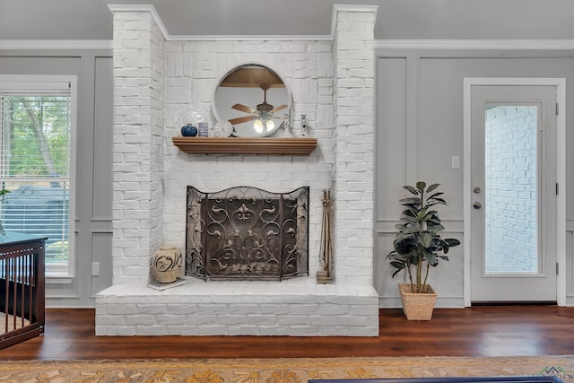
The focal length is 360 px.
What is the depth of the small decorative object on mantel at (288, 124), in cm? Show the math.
Endpoints: (286, 113), (288, 137)
Actual size: about 19.5 cm
Size in pixels = sqrt((288 - 286)^2 + (137 - 113)^2) = 24 px
Depth = focal length * actual size / size in pixels = 360 * 19.5 / 24 = 292.5 cm
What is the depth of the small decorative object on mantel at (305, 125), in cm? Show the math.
Endpoints: (304, 114), (304, 137)
Actual size: about 19.0 cm
Size in pixels = 137 - 114 = 23 px
Depth = focal length * actual size / size in pixels = 360 * 19.0 / 23 = 297.4 cm
